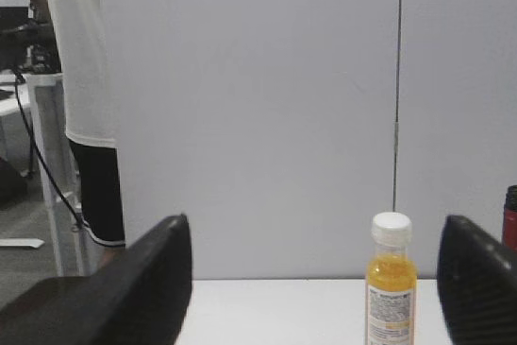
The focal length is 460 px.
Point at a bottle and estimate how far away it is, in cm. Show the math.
Pixel: (391, 271)
Edge pixels: (366, 289), (414, 290)
Apparent span = √((414 − 366)² + (290 − 289)²) = 48 px
Real span ≈ 4.4 cm
Depth = focal length × real span ÷ apparent span = 460 × 4.4 ÷ 48 = 42.2 cm
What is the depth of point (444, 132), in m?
0.586
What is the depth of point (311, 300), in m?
0.584
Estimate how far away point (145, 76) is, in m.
0.576
